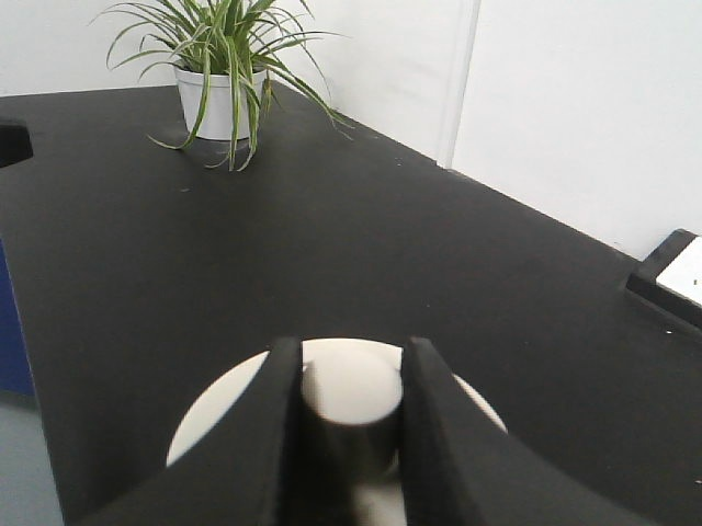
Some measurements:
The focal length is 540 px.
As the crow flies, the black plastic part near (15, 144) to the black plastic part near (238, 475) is 0.31 meters.
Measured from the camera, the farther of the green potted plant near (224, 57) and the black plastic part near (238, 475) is the green potted plant.
